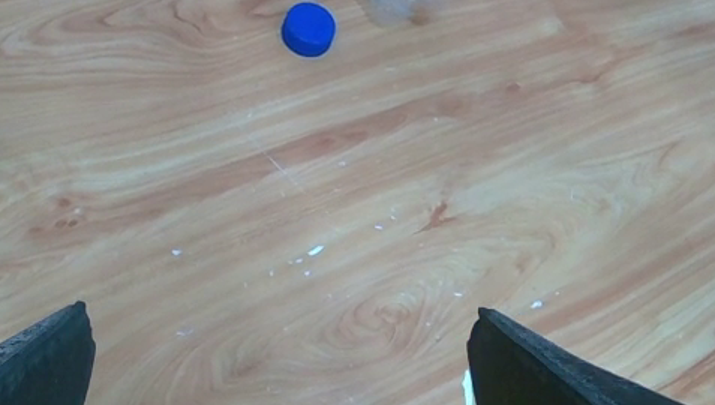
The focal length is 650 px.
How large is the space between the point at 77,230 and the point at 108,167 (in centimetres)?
3.7

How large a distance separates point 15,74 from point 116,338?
0.481 ft

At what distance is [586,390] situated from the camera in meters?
0.101

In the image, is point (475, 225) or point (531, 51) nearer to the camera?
point (475, 225)

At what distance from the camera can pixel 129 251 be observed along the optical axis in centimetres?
29.7

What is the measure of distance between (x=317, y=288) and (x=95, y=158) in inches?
5.03

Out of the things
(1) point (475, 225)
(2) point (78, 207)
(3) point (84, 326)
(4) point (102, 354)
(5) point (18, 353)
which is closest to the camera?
(5) point (18, 353)

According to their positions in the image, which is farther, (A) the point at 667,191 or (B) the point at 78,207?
(A) the point at 667,191

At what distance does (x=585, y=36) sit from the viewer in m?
0.463

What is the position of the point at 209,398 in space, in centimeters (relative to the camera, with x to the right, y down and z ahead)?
(-6.7, 8.8, 28.2)

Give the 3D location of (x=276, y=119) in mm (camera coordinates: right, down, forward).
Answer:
(-45, -45, 355)

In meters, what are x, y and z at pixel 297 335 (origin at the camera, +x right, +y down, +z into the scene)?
(-0.029, 0.064, 0.308)

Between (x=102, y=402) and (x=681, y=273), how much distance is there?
333 mm

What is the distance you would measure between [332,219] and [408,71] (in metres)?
0.113

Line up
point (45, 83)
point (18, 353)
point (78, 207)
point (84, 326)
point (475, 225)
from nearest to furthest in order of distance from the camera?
1. point (18, 353)
2. point (84, 326)
3. point (78, 207)
4. point (45, 83)
5. point (475, 225)

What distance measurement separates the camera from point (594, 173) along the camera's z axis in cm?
41.3

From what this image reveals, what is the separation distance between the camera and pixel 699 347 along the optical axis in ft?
1.259

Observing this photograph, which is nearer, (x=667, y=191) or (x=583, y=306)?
(x=583, y=306)

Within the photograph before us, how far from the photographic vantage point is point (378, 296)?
33.1 centimetres

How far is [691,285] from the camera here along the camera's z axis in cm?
40.1

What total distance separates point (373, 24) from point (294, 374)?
22.0 centimetres

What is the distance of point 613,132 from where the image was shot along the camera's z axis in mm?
433

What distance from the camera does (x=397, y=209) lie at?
0.356 metres
